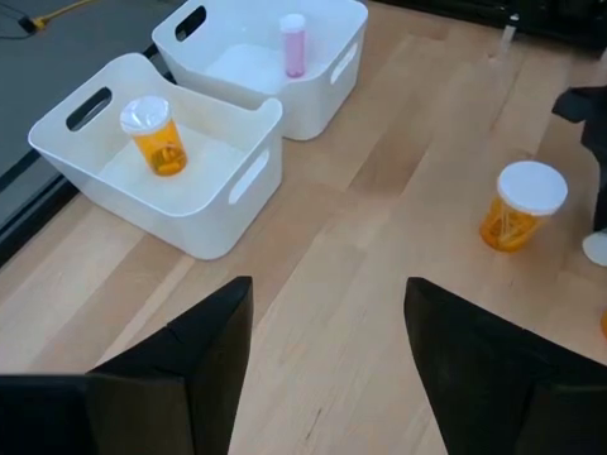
What 3D move, in the hand's own frame, puts the fingertips on the rounded white bin near (86, 138)?
[A] right 8.3 inches; up 0.2 inches; forward 12.1 inches
[B] left 8.3 inches; up 0.2 inches; forward 12.1 inches
Answer:
B
What is the remaining forward travel for the fingers to reach the pink bottle near (294, 23)?
[A] 15.4 inches
[B] 8.3 inches
Answer:
A
What lateral correction lines the TCP up with the pink bottle near (294, 23) (inches)?
Answer:
left 0.3 inches
